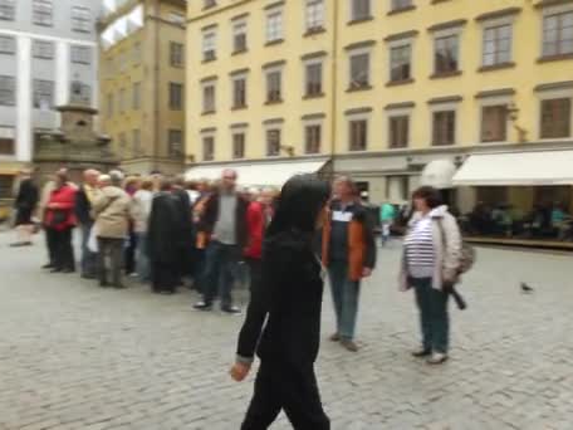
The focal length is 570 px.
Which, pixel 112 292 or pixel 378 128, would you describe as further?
pixel 378 128

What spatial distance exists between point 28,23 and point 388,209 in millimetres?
45178

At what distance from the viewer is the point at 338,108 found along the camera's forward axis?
2998 cm

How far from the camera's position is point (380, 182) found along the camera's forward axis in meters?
28.1

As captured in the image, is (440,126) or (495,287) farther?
(440,126)

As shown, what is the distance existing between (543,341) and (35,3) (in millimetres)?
56512

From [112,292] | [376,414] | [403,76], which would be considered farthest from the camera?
[403,76]

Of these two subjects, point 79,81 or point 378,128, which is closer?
point 378,128

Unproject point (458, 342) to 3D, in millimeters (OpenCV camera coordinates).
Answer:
(1968, 1464, 6397)

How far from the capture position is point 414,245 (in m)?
5.68

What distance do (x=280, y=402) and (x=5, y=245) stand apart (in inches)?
568

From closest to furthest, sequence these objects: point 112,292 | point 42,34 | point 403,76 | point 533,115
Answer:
point 112,292
point 533,115
point 403,76
point 42,34

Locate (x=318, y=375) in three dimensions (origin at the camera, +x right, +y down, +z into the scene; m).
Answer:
(0.30, 1.47, 5.20)

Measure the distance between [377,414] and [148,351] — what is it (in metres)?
2.62

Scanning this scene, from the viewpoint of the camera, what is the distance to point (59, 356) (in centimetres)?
570

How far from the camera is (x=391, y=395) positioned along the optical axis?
473 centimetres

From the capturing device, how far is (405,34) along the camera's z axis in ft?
88.5

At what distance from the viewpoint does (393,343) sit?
635 cm

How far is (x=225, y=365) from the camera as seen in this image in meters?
5.47

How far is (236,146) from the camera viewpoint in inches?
1427

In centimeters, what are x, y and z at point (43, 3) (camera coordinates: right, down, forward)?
(-2192, -1915, 5275)

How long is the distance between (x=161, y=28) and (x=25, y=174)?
30408 mm

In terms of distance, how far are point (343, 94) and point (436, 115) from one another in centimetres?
570
